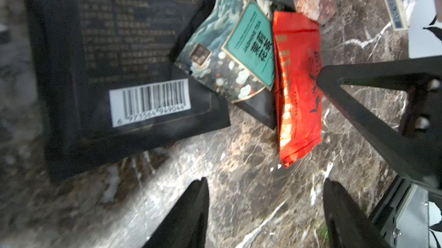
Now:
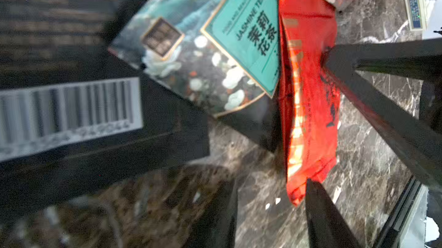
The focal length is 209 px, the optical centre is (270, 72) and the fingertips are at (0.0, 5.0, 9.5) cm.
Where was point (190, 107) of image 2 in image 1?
[217, 96]
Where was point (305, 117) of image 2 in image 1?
[292, 105]
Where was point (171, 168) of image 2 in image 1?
[207, 135]
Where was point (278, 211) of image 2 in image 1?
[280, 174]
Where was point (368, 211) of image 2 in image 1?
[361, 186]
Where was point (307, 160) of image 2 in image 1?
[295, 136]
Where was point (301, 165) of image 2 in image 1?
[290, 139]
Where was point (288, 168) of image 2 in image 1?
[280, 141]
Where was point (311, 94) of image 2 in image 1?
[297, 89]
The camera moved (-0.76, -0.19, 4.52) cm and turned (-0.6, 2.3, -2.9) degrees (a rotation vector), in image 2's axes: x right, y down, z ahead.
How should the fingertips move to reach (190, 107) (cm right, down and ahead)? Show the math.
In image 1: (217, 96)
Lens distortion: small
With the camera's turn undone = (217, 96) rotated by (0.6, -2.3, 2.9) degrees = (207, 91)
Parallax in x = 207 - 190 = 17 px
Pixels from centre = 207 - 270 = -63 px
Depth = (focal length * move right - pixels from centre * move ahead) / parallax = (209 * (-0.76) - (-63) * 4.52) / 17 = (-158.84 - (-284.76)) / 17 = 125.92 / 17 = 7.4 cm
Right of the camera = (x - centre x) * depth / focal length = (190 - 270) * 7.4 / 209 = -2.8 cm
Down from the camera = (y - centre y) * depth / focal length = (107 - 72) * 7.4 / 209 = 1.2 cm
Offset = (right, down, depth) - fingertips = (-2.8, 1.2, 7.4) - (0.0, 5.0, 9.5) = (-2.8, -3.8, -2.1) cm
Would closing now pinch that exact spot? no
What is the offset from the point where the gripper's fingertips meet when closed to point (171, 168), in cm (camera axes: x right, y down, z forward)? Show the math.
In image 1: (207, 135)
Lens distortion: small
With the camera's turn undone = (207, 135) rotated by (0.6, -2.3, 2.9) degrees = (195, 130)
Parallax in y = 130 - 168 = -38 px
Pixels from centre = 130 - 72 = 58 px
Depth = (focal length * move down - pixels from centre * move ahead) / parallax = (209 * (-0.19) - 58 * 4.52) / (-38) = (-39.71 - 262.16) / (-38) = -301.87 / (-38) = 7.9 cm
Right of the camera ≈ -3.8 cm
Down from the camera ≈ 3.4 cm
Offset = (right, down, depth) - fingertips = (-3.8, 3.4, 7.9) - (0.0, 5.0, 9.5) = (-3.8, -1.6, -1.6) cm
Would closing now pinch that exact spot? no
